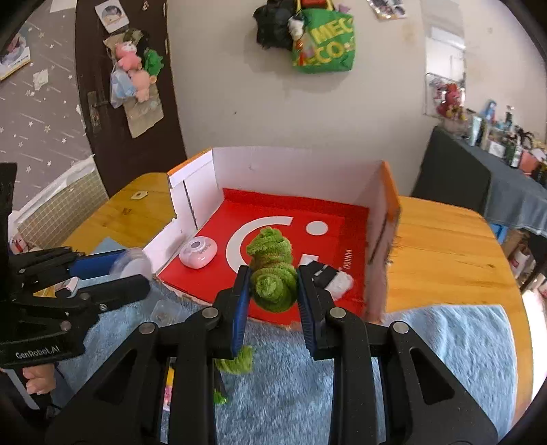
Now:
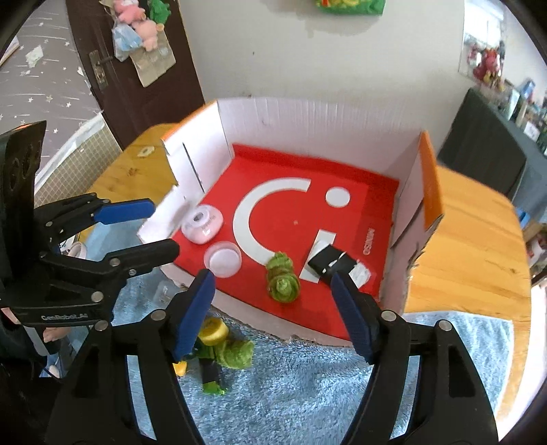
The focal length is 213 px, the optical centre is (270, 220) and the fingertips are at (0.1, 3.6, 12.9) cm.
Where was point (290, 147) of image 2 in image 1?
[274, 189]
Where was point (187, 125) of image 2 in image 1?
[187, 166]
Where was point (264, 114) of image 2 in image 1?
[251, 161]
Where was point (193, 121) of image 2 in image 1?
[192, 163]
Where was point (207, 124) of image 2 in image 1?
[202, 167]
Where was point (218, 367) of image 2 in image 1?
[218, 376]
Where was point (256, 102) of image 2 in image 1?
[245, 149]
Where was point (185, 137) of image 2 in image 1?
[185, 176]
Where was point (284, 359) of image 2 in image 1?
[283, 363]
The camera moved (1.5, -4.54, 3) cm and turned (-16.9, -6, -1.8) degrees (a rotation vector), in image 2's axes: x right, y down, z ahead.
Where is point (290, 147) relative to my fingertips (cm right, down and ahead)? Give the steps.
Same point in image 1: (274, 189)
Lens distortion: too large to triangulate
Depth ≈ 27.2 cm
Right of the camera ≈ 2.7 cm
Down from the camera ≈ -9.8 cm
From the fingertips = (right, down, depth) − fingertips = (2.7, -9.8, 27.2) − (0.1, 3.6, 12.9) = (2.6, -13.4, 14.3) cm
If I closed now, would that point be between the fingertips? no
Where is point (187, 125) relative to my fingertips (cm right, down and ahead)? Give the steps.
Same point in image 1: (187, 166)
Lens distortion: too large to triangulate
Depth ≈ 22.3 cm
Right of the camera ≈ -10.0 cm
Down from the camera ≈ -11.3 cm
From the fingertips = (right, down, depth) − fingertips = (-10.0, -11.3, 22.3) − (0.1, 3.6, 12.9) = (-10.1, -14.9, 9.4) cm
If I closed now, would that point be between the fingertips? no
